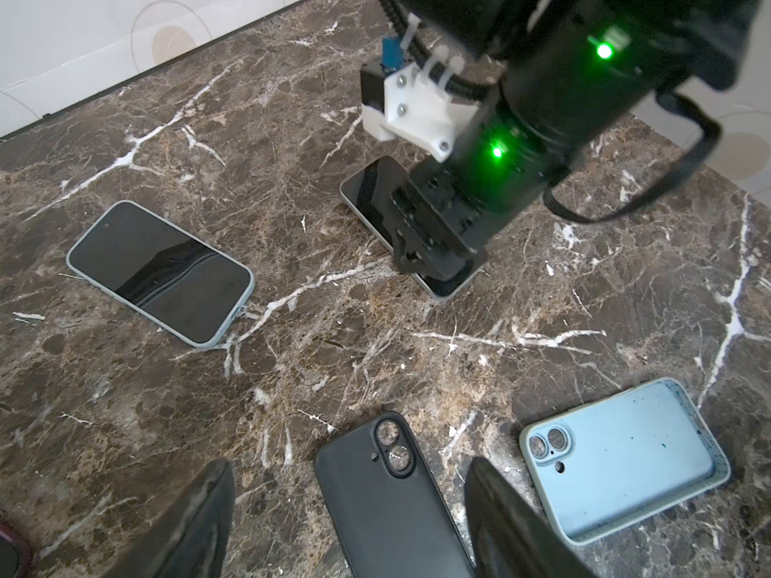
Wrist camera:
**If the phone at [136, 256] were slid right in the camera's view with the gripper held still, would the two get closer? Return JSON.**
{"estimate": "yes"}

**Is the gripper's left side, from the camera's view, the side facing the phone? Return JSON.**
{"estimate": "yes"}

